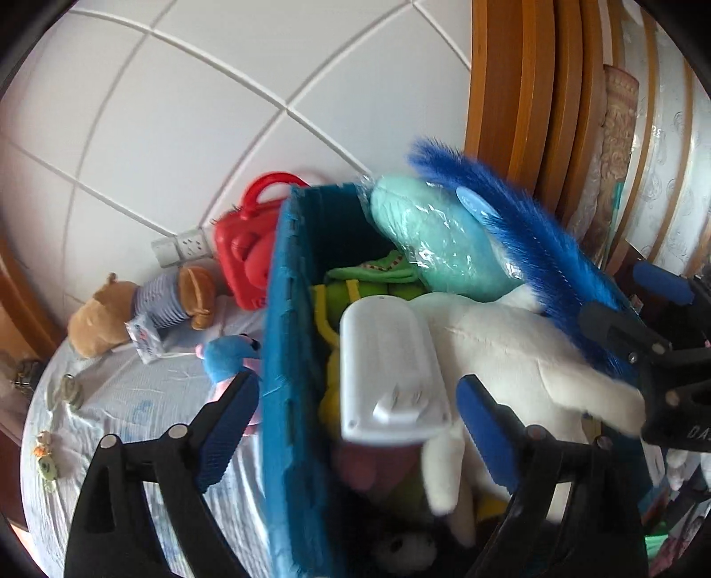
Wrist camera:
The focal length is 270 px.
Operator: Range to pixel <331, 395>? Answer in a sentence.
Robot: It's 7.4 in away.
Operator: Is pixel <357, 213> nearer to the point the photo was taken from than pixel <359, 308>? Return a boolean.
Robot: False
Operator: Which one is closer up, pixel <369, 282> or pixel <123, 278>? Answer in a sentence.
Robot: Pixel <369, 282> is closest.
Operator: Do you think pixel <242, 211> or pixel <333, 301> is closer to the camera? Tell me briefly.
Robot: Closer: pixel <333, 301>
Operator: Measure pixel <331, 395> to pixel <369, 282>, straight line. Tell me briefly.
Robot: Straight line: 6.9 in.
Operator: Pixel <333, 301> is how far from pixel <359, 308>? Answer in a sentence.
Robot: That's roughly 4.0 in.
